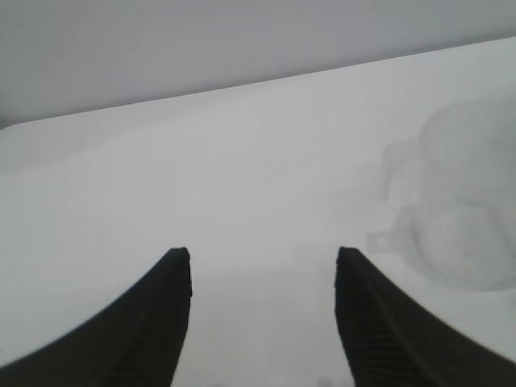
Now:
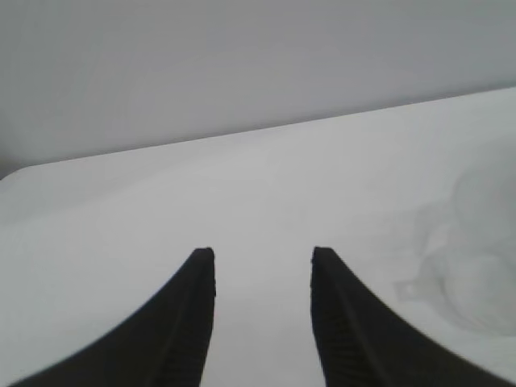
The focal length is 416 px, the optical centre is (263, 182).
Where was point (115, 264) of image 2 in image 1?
[89, 215]
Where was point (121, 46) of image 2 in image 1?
out of view
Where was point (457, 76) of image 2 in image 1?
[464, 23]
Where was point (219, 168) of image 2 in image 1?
[204, 122]
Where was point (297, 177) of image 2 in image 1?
[281, 131]
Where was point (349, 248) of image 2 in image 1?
[325, 200]
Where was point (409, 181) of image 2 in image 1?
[398, 133]
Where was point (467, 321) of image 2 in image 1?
[438, 273]
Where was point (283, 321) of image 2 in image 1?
[246, 270]
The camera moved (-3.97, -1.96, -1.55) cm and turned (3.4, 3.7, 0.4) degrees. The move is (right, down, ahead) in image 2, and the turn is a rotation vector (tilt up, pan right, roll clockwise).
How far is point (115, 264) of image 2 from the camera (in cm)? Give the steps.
Same point in image 1: (89, 215)
Lens distortion: small
Without the rotation = (89, 215) rotated by (-3.4, -3.7, -0.4) degrees = (56, 243)
Shift in x = 56 - 115 = -59 px
Pixels from centre = 56 - 263 = -207 px
Depth = (focal length * move right - pixels from centre * move ahead) / shift = (416 * (-3.97) - (-207) * (-1.55)) / (-59) = (-1651.52 - 320.85) / (-59) = -1972.37 / (-59) = 33.4 cm
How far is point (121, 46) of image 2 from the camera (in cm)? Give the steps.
Same point in image 1: out of view, so can't triangulate
Depth by eye ≈ 40.1 cm
